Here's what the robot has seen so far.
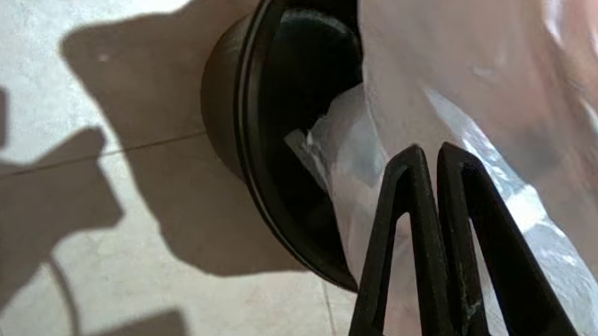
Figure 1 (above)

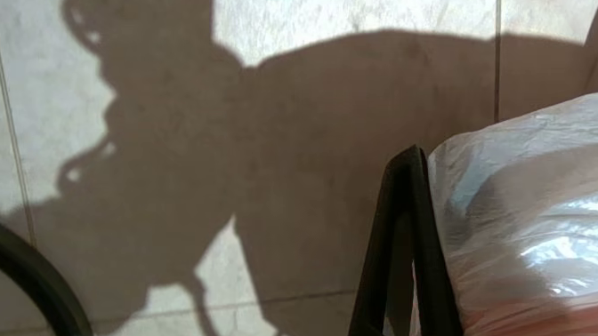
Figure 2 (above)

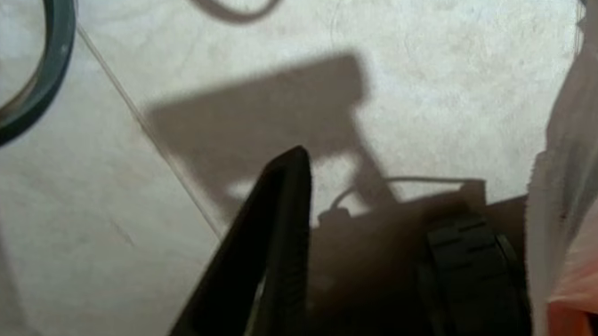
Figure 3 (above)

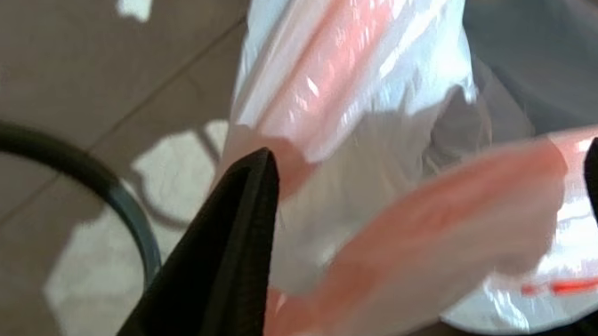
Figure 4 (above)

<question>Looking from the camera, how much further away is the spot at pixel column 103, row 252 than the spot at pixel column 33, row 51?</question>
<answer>6.5 centimeters.</answer>
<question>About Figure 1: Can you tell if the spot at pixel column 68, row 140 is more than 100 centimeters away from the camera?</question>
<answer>Nope.</answer>
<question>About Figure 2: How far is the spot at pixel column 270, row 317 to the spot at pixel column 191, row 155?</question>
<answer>12.3 centimeters.</answer>
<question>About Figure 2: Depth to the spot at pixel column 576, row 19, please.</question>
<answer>37.7 centimeters.</answer>
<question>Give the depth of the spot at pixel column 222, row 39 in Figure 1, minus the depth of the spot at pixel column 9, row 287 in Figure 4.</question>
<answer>10.0 centimeters.</answer>
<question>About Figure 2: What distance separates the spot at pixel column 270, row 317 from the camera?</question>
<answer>40.1 centimeters.</answer>
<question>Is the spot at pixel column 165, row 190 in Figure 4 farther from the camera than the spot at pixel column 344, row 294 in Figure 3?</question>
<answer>Nope.</answer>
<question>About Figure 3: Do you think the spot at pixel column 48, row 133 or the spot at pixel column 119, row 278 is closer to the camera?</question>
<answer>The spot at pixel column 48, row 133.</answer>
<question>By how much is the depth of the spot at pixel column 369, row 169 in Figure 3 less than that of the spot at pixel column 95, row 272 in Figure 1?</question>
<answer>11.0 centimeters.</answer>
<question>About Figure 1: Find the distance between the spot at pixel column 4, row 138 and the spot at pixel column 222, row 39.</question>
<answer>20.2 centimeters.</answer>
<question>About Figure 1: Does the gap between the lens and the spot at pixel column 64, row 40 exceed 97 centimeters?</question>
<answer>Nope.</answer>
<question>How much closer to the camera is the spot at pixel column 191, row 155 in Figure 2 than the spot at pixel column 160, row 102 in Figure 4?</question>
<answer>5.8 centimeters.</answer>
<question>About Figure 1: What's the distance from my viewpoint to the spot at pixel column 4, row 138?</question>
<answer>52.8 centimeters.</answer>
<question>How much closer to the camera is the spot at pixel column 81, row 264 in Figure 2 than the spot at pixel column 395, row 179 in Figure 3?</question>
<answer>7.7 centimeters.</answer>
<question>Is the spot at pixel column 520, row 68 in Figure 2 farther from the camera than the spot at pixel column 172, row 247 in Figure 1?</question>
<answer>Nope.</answer>
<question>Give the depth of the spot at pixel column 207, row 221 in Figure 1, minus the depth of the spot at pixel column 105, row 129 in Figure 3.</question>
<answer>18.0 centimeters.</answer>
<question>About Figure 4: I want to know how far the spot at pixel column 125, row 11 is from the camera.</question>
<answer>40.6 centimeters.</answer>
